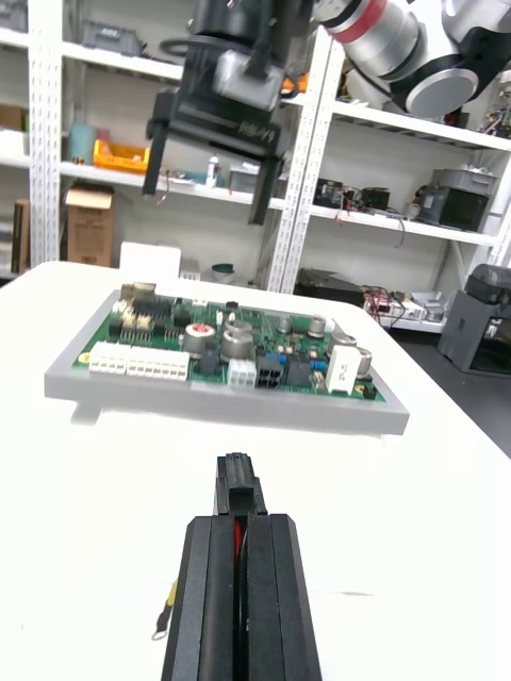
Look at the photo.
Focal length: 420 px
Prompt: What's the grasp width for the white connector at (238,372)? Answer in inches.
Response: It's about 0.6 inches across.

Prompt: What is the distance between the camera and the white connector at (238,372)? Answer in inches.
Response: Around 9.1 inches.

